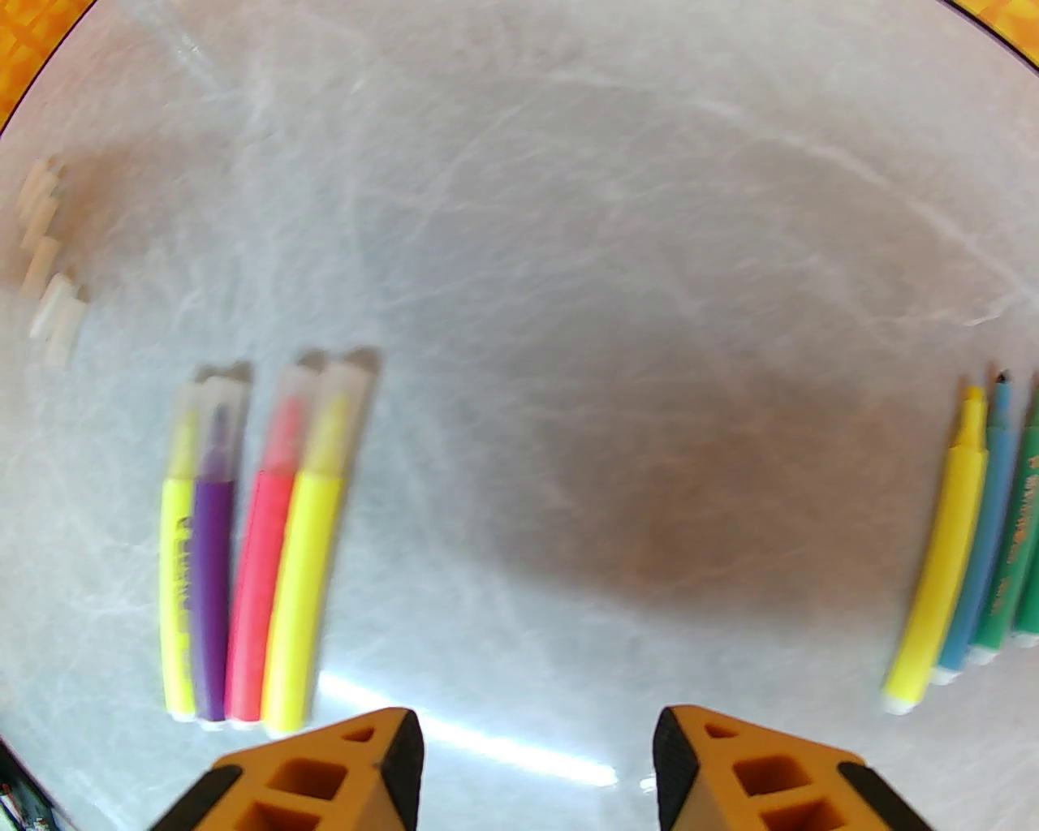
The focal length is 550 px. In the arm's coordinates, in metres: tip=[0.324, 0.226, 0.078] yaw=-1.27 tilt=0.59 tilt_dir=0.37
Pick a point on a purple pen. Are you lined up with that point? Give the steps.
Purple pen: at (222, 393)
Spot straight below the gripper: (542, 633)
Offset right in the picture: about -0.115 m
Offset up in the picture: about 0.079 m
Picture right, in the arm's axes = (cos(yaw), sin(yaw)) = (cos(-1.27), sin(-1.27)) = (0.296, -0.955)
Picture up, in the arm's axes = (-sin(yaw), cos(yaw)) = (0.955, 0.296)
Move = offset right * picture right + offset up * picture up = -0.115 * (0.296, -0.955) + 0.079 * (0.955, 0.296) = (0.041, 0.133) m
Target = tip + move = (0.324, 0.226) + (0.041, 0.133) = (0.365, 0.359) m
Distance to move = sqrt(0.041^2 + 0.133^2) = 0.139 m
Lined up (within 0.02 m)? 0.139 >= 0.02, so no
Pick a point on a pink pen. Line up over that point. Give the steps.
Pink pen: at (272, 492)
Spot straight below the gripper: (542, 633)
Offset right in the picture: about -0.087 m
Offset up in the picture: about 0.043 m
Picture right, in the arm's axes = (cos(yaw), sin(yaw)) = (cos(-1.27), sin(-1.27)) = (0.296, -0.955)
Picture up, in the arm's axes = (-sin(yaw), cos(yaw)) = (0.955, 0.296)
Move = offset right * picture right + offset up * picture up = -0.087 * (0.296, -0.955) + 0.043 * (0.955, 0.296) = (0.015, 0.096) m
Target = tip + move = (0.324, 0.226) + (0.015, 0.096) = (0.339, 0.322) m
Distance to move = sqrt(0.015^2 + 0.096^2) = 0.097 m
Already lined up (within 0.02 m)? 0.097 >= 0.02, so no
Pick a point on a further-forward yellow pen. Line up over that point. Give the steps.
Further-forward yellow pen: at (178, 488)
Spot straight below the gripper: (542, 633)
Offset right in the picture: about -0.129 m
Offset up in the picture: about 0.043 m
Picture right, in the arm's axes = (cos(yaw), sin(yaw)) = (cos(-1.27), sin(-1.27)) = (0.296, -0.955)
Picture up, in the arm's axes = (-sin(yaw), cos(yaw)) = (0.955, 0.296)
Move = offset right * picture right + offset up * picture up = -0.129 * (0.296, -0.955) + 0.043 * (0.955, 0.296) = (0.003, 0.136) m
Target = tip + move = (0.324, 0.226) + (0.003, 0.136) = (0.327, 0.362) m
Distance to move = sqrt(0.003^2 + 0.136^2) = 0.136 m
Already lined up (within 0.02 m)? 0.136 >= 0.02, so no
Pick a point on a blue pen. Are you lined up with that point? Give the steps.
Blue pen: at (964, 622)
Spot straight below the gripper: (542, 633)
Offset right in the picture: about 0.153 m
Offset up in the picture: about -0.009 m
Picture right, in the arm's axes = (cos(yaw), sin(yaw)) = (cos(-1.27), sin(-1.27)) = (0.296, -0.955)
Picture up, in the arm's axes = (-sin(yaw), cos(yaw)) = (0.955, 0.296)
Move = offset right * picture right + offset up * picture up = 0.153 * (0.296, -0.955) + (-0.009) * (0.955, 0.296) = (0.037, -0.149) m
Target = tip + move = (0.324, 0.226) + (0.037, -0.149) = (0.361, 0.077) m
Distance to move = sqrt(0.037^2 + (-0.149)^2) = 0.154 m
Lined up (within 0.02 m)? 0.154 >= 0.02, so no
